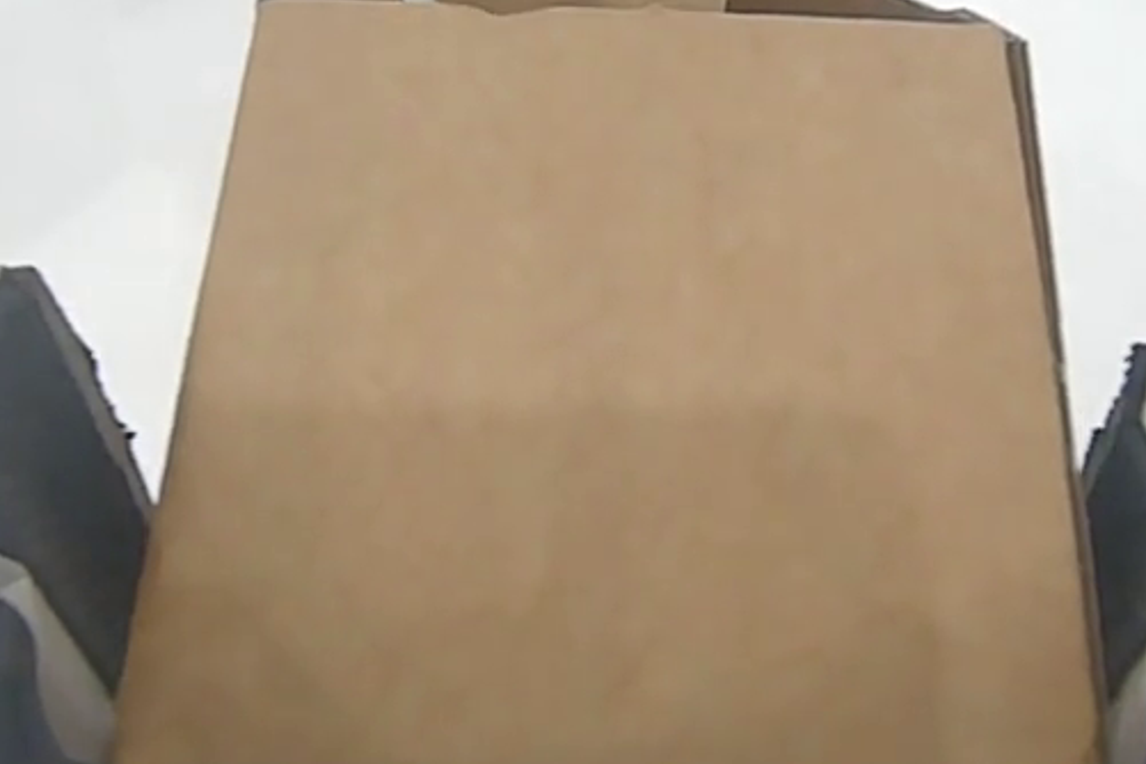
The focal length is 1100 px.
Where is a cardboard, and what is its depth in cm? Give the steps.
Location: (621, 449)
Endpoints: (194, 313), (1060, 354)
Apparent size = sqrt((1060 - 194)^2 + (354 - 313)^2) = 867 px
Real size: about 8.1 cm
Distance from the camera = focal length * real size / apparent size = 1100 * 8.1 / 867 = 10.3 cm
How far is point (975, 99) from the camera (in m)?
0.112
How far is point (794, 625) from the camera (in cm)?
9.0
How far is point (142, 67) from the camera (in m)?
0.208
